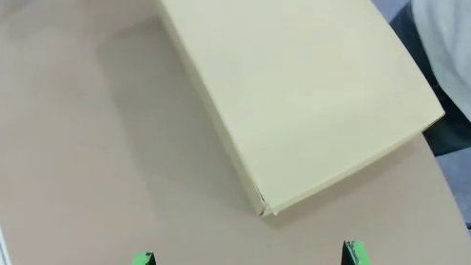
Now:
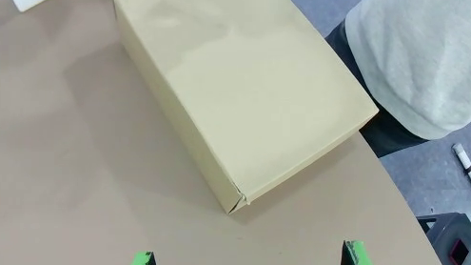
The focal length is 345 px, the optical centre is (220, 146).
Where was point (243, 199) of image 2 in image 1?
[267, 209]
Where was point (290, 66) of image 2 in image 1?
[342, 51]
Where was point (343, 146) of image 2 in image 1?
[402, 149]
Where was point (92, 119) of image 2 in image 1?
[122, 99]
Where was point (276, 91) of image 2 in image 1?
[322, 81]
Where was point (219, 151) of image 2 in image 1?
[246, 149]
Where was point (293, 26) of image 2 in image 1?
[348, 4]
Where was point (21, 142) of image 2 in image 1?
[47, 120]
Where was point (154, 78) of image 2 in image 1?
[186, 58]
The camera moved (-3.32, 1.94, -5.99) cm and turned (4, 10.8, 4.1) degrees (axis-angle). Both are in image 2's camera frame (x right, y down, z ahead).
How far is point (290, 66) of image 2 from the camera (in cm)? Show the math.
Same point in image 1: (342, 51)
Lens distortion: too large to triangulate
Depth by eye ≈ 41.7 cm
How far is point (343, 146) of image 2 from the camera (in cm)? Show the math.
Same point in image 1: (402, 149)
Lens distortion: too large to triangulate
Depth by eye ≈ 52.1 cm
